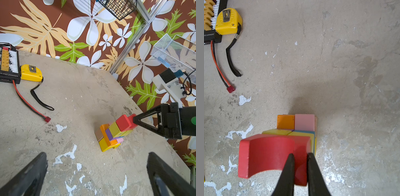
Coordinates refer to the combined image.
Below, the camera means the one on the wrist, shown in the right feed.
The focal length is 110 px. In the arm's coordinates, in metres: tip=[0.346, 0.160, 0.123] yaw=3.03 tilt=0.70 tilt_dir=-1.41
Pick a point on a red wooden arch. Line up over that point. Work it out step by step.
Red wooden arch: pixel (265, 153)
Spot straight below the gripper: (298, 160)
Offset right in the picture ~ -0.034 m
Offset up in the picture ~ 0.003 m
Picture right, in the arm's axes = (cos(yaw), sin(yaw)) = (cos(3.03), sin(3.03)) = (-0.994, 0.111)
Picture up, in the arm's axes = (-sin(yaw), cos(yaw)) = (-0.111, -0.994)
Move = offset right * picture right + offset up * picture up = -0.034 * (-0.994, 0.111) + 0.003 * (-0.111, -0.994) = (0.033, -0.007) m
Goal = tip + move = (0.346, 0.160) + (0.033, -0.007) = (0.379, 0.153) m
Distance to move = sqrt(0.033**2 + (-0.007)**2) = 0.034 m
Lined up before moving (within 0.02 m)? 0.034 >= 0.02, so no
